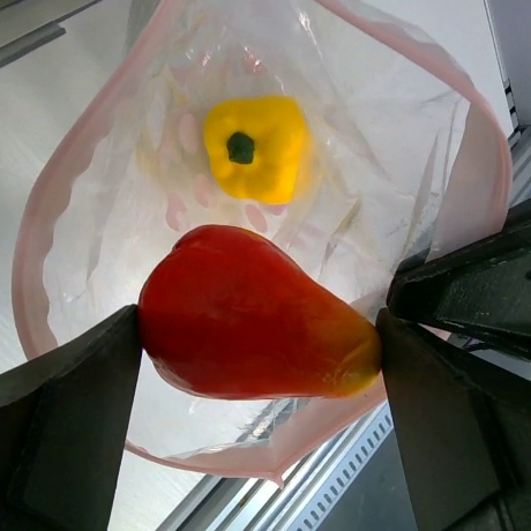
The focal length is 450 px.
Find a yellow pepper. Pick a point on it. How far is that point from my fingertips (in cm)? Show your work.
Where the fingertips would meet: pixel (263, 316), depth ≈ 14.9 cm
Yellow pepper: pixel (256, 137), depth ≈ 29.6 cm
Ahead = object depth - fingertip depth = 29.6 - 14.9 = 14.7 cm
Right of the fingertips ≈ -0.6 cm
Down from the fingertips ≈ -9.8 cm
Total distance = sqrt(ahead^2 + right^2 + down^2) = sqrt(14.7^2 + (-0.6)^2 + (-9.8)^2) = 17.7 cm
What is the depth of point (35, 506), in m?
0.08
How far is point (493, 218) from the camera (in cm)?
11.3
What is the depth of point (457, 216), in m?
0.12
